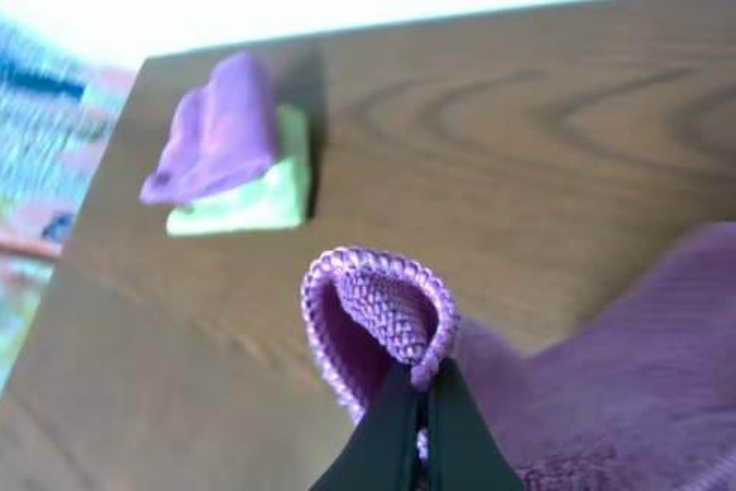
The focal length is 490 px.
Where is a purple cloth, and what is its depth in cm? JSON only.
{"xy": [220, 153], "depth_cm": 46.9}
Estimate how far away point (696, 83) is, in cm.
31.9
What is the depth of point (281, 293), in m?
0.460
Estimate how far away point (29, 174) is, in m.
0.908
